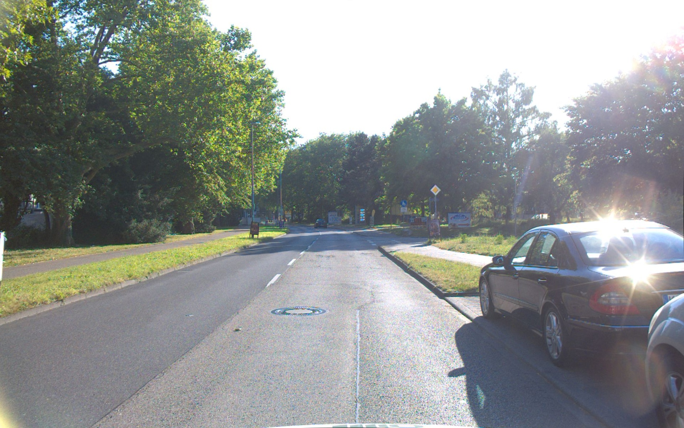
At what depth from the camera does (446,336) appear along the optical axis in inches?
307

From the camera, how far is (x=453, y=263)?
715 inches

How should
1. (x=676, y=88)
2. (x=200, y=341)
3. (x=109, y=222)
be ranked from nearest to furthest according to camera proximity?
1. (x=200, y=341)
2. (x=676, y=88)
3. (x=109, y=222)

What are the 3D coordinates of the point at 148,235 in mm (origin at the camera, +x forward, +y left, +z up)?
(37968, 13146, -1567)

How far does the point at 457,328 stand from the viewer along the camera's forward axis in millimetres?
8315

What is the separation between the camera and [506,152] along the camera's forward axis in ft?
220

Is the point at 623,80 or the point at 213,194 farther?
the point at 213,194

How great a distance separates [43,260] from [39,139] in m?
7.08

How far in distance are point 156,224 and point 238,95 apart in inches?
381

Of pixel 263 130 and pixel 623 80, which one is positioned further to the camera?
pixel 263 130

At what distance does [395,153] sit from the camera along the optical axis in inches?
2250

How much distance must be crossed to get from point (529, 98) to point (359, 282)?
60761 millimetres

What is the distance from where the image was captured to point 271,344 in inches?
283

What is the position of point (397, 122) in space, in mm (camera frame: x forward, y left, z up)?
(68728, -5943, 10048)

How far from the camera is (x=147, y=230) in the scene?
35486 mm

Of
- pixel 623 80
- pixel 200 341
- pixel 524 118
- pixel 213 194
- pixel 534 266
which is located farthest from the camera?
pixel 524 118

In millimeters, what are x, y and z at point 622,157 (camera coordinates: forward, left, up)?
(29093, -13904, 2539)

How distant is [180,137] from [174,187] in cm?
1519

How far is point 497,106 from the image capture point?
68.4 m

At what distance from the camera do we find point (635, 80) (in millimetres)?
29250

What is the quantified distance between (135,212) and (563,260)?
34.3m

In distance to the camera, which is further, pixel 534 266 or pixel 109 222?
pixel 109 222

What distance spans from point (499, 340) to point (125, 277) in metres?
10.8
